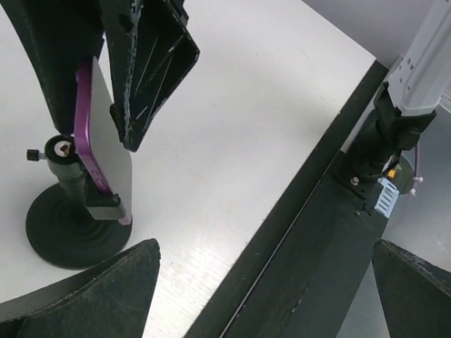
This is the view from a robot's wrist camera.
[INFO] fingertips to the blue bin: Not visible.
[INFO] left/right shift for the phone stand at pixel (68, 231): Left by 228mm.
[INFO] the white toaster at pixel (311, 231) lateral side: Can't see any white toaster.
